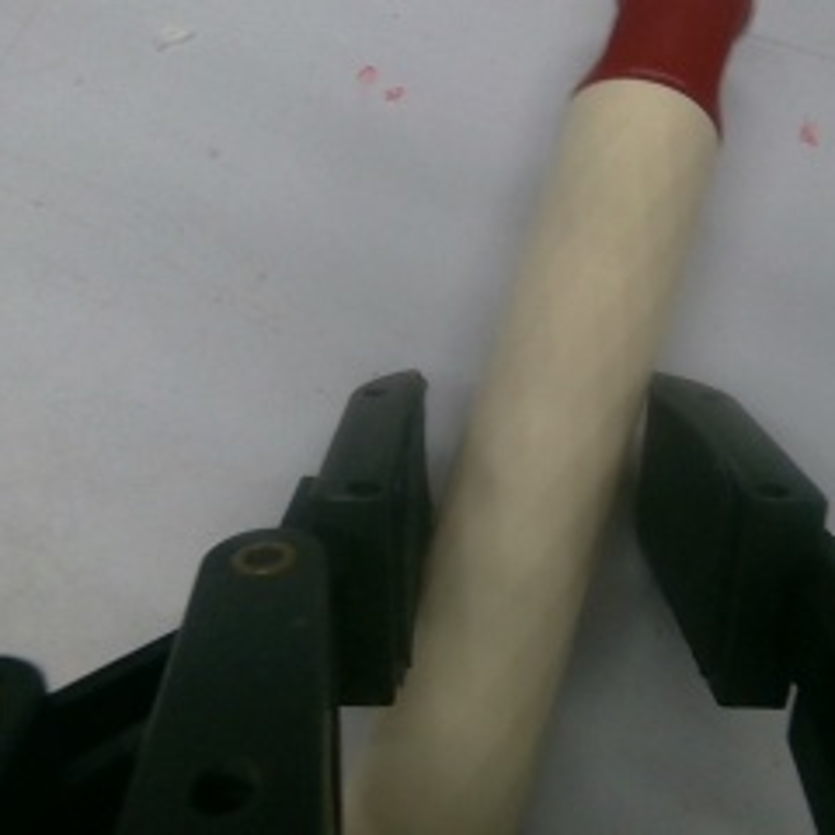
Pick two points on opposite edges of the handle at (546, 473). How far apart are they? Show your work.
Actual span ≈ 1.8 cm
Edge pixels: (465, 447), (614, 495)
Span in the image = sqrt((614 - 465)^2 + (495 - 447)^2) = 157 px
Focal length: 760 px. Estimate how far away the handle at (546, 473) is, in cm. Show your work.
Distance = focal length * actual span / span in the image = 760 * 1.8 / 157 = 8.7 cm
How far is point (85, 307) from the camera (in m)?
0.119
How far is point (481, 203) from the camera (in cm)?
12.5
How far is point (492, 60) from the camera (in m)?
0.133
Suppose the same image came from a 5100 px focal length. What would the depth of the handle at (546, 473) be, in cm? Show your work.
Distance = focal length * actual span / span in the image = 5100 * 1.8 / 157 = 58.5 cm
